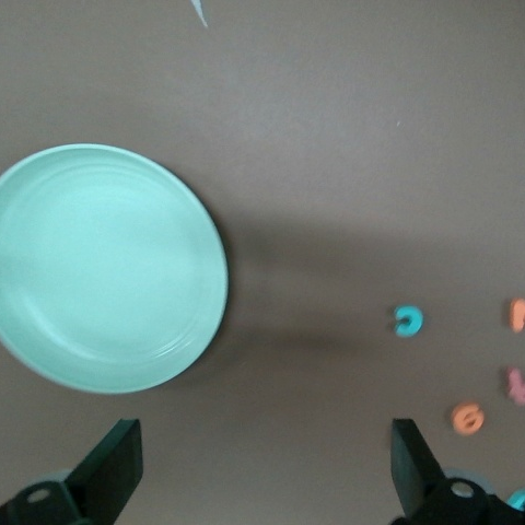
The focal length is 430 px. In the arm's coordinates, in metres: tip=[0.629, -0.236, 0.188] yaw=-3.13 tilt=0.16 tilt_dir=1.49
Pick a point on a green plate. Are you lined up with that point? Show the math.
Green plate: pixel (97, 256)
Where the gripper would land: (285, 284)
Error right in the picture ≈ -0.151 m
Error up in the picture ≈ 0.028 m
Picture right, in the arm's axes = (cos(yaw), sin(yaw)) = (cos(-3.13), sin(-3.13)) = (-1.000, -0.012)
Picture up, in the arm's axes = (-sin(yaw), cos(yaw)) = (0.012, -1.000)
Move = error right × picture right + error up × picture up = -0.151 × (-1.000, -0.012) + 0.028 × (0.012, -1.000) = (0.151, -0.026) m
New position = tip + move = (0.629, -0.236) + (0.151, -0.026) = (0.780, -0.262) m
Length of the move = √(0.151² + (-0.026)²) = 0.153 m
Lined up (within 0.02 m)? 0.153 ≥ 0.02, so no
